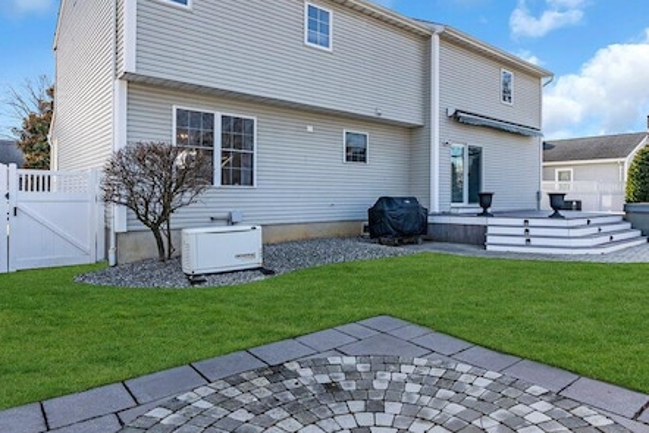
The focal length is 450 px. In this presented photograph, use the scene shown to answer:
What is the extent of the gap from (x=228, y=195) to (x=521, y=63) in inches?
430

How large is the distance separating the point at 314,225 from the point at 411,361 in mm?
7855

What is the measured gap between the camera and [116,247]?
27.4ft

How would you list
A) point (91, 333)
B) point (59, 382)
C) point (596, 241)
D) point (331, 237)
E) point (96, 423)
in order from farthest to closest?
point (331, 237), point (596, 241), point (91, 333), point (59, 382), point (96, 423)

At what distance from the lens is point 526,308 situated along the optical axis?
183 inches

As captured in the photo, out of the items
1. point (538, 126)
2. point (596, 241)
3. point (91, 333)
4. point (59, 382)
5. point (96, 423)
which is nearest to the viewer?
point (96, 423)

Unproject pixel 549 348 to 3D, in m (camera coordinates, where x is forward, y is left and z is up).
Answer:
(3.46, -1.80, -1.05)

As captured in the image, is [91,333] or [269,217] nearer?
[91,333]

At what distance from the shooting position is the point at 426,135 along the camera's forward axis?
12327 mm

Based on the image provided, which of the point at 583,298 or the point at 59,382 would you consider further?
the point at 583,298

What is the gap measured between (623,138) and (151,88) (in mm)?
26484

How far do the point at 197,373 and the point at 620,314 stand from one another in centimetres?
402

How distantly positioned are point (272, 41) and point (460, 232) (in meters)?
6.14

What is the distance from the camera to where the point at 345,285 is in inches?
240

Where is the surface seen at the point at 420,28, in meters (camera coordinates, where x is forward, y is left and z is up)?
(11.86, -2.63, 5.11)

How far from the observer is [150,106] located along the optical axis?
8.79 meters

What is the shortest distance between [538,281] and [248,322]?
13.2 feet

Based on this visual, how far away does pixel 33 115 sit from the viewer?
24256 millimetres

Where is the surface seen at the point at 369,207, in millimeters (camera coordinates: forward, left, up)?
(12006, -1230, 243)

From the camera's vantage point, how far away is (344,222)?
11.6 metres

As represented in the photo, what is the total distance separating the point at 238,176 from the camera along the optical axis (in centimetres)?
993

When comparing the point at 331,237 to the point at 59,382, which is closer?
the point at 59,382

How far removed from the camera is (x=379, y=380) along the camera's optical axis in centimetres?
302
